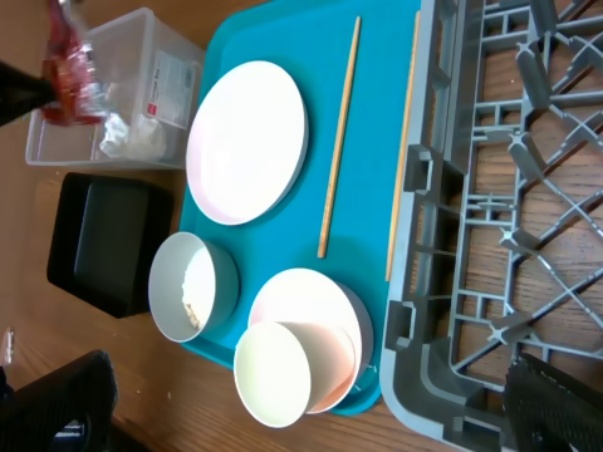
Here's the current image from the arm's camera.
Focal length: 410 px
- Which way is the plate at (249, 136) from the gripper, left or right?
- left
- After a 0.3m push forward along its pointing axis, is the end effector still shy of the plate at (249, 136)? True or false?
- true
